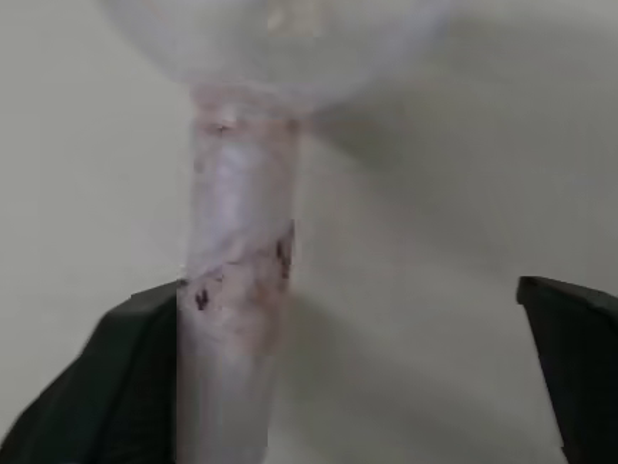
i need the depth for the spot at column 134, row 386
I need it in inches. roughly 2.6 inches
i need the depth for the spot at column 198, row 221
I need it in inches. roughly 3.3 inches
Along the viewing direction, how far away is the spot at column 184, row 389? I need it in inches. roughly 3.3 inches
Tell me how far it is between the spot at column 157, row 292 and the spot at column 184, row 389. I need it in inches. roughly 0.6 inches
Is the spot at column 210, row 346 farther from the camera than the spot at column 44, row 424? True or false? true
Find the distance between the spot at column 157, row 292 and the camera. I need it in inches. roughly 3.3 inches
